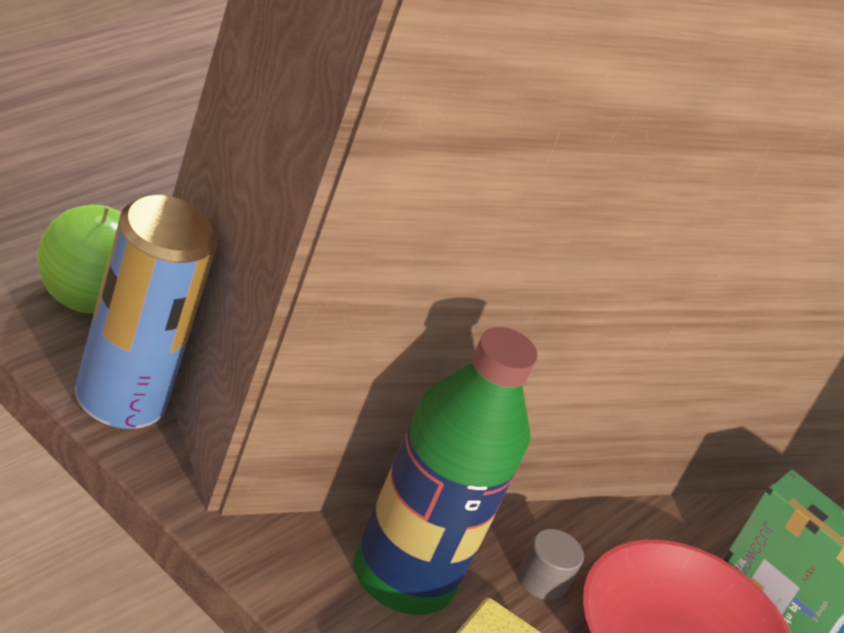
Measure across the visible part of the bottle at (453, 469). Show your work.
True span ≈ 5.9 cm
Endpoints: (401, 444), (504, 494)
Span in pixels = √((504 - 401)² + (494 - 444)²) = 114 px
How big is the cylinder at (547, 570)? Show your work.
True span ≈ 3.9 cm
Endpoints: (534, 595), (567, 533)
Span in pixels = √((567 - 534)² + (595 - 533)²) = 70 px
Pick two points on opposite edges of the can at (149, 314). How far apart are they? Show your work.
True span ≈ 5.2 cm
Endpoints: (97, 300), (191, 325)
Span in pixels = √((191 - 97)² + (325 - 300)²) = 97 px
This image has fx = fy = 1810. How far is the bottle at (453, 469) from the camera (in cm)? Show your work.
Distance = focal length × true span / span in pixels = 1810 × 5.9 / 114 = 93.7 cm
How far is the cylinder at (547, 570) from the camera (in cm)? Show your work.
Distance = focal length × true span / span in pixels = 1810 × 3.9 / 70 = 100.8 cm
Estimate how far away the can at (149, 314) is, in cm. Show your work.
Distance = focal length × true span / span in pixels = 1810 × 5.2 / 97 = 97.0 cm
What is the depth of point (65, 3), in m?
2.956
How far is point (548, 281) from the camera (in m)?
0.950
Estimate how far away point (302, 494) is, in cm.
100.7
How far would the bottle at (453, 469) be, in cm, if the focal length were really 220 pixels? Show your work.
Distance = focal length × true span / span in pixels = 220 × 5.9 / 114 = 11.4 cm
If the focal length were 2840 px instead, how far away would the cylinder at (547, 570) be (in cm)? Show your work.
Distance = focal length × true span / span in pixels = 2840 × 3.9 / 70 = 158.2 cm
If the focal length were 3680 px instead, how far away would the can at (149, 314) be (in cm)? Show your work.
Distance = focal length × true span / span in pixels = 3680 × 5.2 / 97 = 197.3 cm
